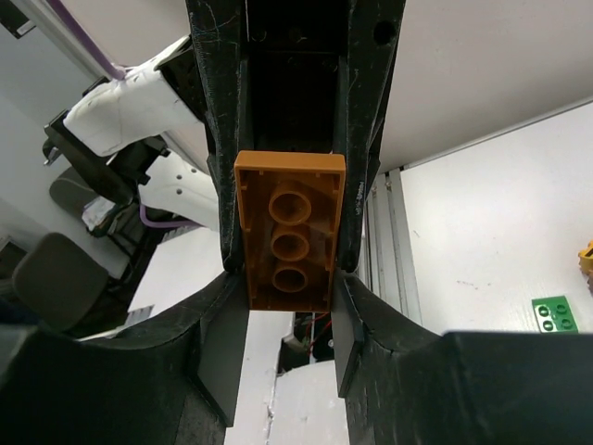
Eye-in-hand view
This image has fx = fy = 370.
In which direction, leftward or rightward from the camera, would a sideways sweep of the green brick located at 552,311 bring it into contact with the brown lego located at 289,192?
leftward

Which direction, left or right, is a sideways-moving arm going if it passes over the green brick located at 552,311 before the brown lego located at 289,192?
left

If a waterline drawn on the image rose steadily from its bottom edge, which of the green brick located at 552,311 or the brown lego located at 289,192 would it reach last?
the brown lego

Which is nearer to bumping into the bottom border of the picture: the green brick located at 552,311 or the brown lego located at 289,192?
the green brick

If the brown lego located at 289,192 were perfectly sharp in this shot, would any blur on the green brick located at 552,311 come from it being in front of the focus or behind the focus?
behind the focus

